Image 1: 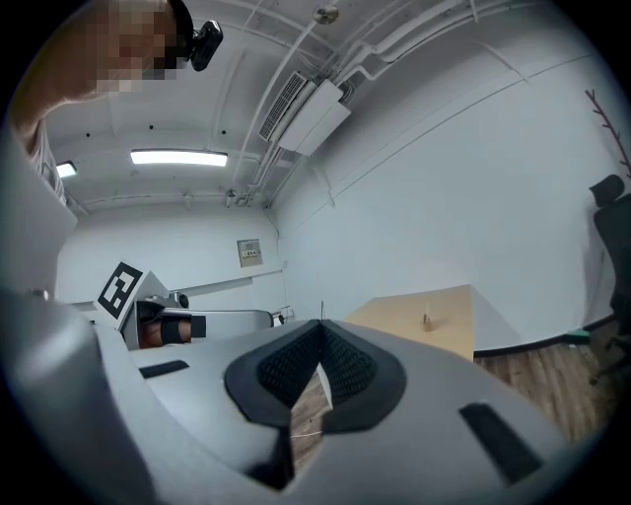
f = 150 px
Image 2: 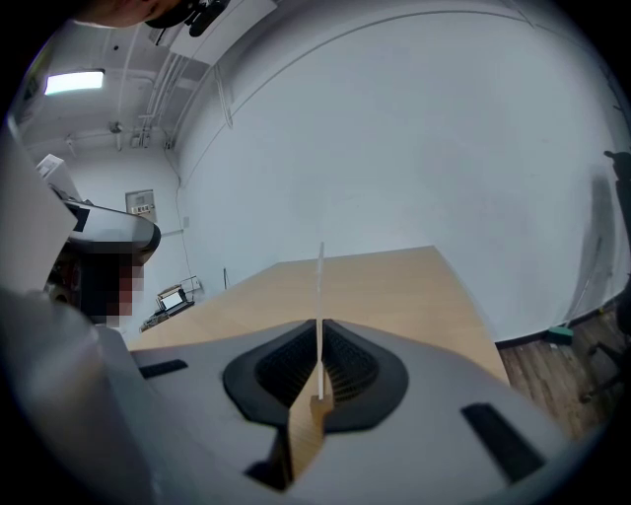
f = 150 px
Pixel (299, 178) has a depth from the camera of 0.82 m.
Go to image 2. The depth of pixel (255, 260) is 1.21 m.
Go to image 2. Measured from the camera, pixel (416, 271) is 0.44 m away.
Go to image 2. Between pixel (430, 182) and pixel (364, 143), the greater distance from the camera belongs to pixel (364, 143).
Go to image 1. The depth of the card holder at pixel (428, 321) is 0.66 m.
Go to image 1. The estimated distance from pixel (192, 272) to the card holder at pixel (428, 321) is 3.10 m.
